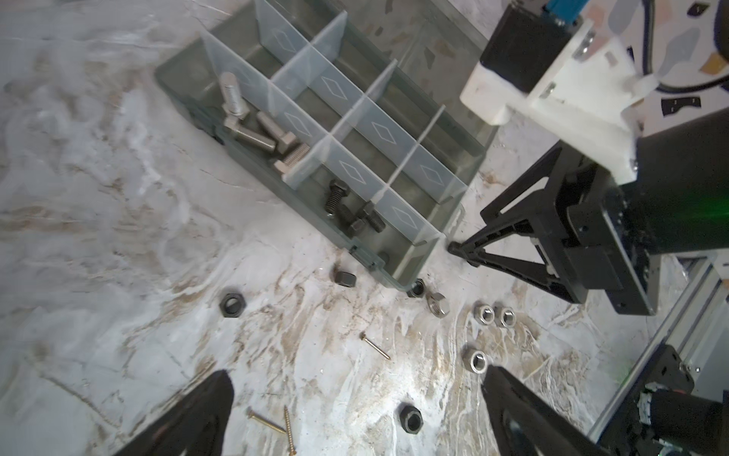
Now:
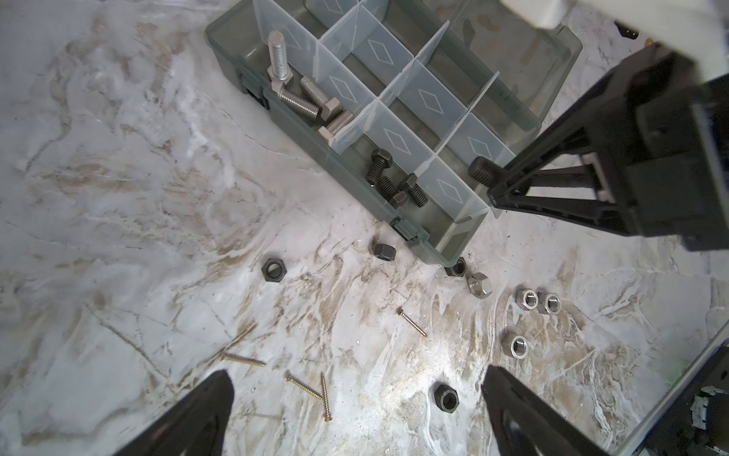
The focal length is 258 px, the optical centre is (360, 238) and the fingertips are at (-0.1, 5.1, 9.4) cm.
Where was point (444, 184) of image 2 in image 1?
[399, 212]
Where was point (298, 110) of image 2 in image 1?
[255, 144]
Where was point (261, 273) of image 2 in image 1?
[219, 310]
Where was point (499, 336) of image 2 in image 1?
[460, 353]
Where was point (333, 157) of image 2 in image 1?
[288, 192]
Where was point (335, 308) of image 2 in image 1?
[297, 339]
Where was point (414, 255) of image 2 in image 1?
[374, 280]
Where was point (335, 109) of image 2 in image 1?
[292, 142]
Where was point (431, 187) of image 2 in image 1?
[388, 214]
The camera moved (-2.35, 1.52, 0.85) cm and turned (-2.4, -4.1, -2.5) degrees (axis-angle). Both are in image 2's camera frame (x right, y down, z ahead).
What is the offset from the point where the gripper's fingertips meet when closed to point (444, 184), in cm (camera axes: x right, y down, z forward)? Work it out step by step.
Same point in image 1: (399, 212)
Lens distortion: small
With the camera's turn undone = (399, 212) rotated by (2.4, 4.1, 2.5) degrees = (420, 203)
Shift in x = 420 - 444 = -24 px
Pixels from centre = 420 - 360 = 60 px
Depth = (focal length × move right - pixels from centre × move ahead) / shift = (258 × (-2.35) - 60 × 0.85) / (-24) = (-606.3 - 51) / (-24) = -657.3 / (-24) = 27.4 cm
Right of the camera ≈ 9.0 cm
Down from the camera ≈ -5.3 cm
Offset = (right, down, depth) - fingertips = (9.0, -5.3, 27.4) - (-0.1, 5.1, 9.4) = (9.1, -10.4, 18.0) cm
Between the fingers? no
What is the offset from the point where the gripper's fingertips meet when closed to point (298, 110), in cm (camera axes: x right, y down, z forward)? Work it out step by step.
Same point in image 1: (255, 144)
Lens distortion: small, but non-square pixels can throw off triangulation
Depth by eye ≈ 27.0 cm
Right of the camera ≈ -6.5 cm
Down from the camera ≈ -12.6 cm
Offset = (right, down, depth) - fingertips = (-6.5, -12.6, 27.0) - (-0.1, 5.1, 9.4) = (-6.4, -17.7, 17.6) cm
Between the fingers? no
